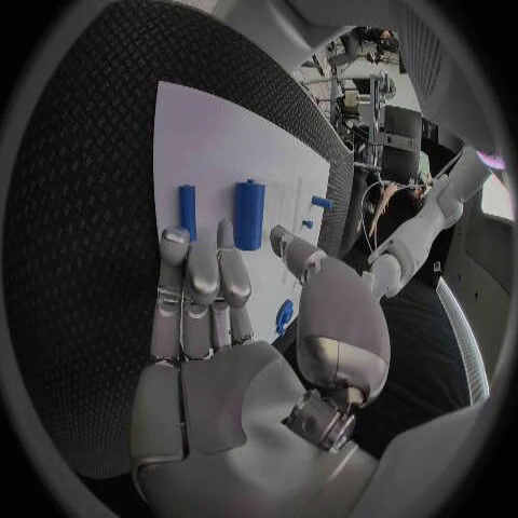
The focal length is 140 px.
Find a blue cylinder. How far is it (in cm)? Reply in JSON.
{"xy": [248, 196], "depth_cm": 13.8}
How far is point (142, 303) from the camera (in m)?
0.117
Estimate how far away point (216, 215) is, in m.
0.148
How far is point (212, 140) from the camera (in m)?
0.119
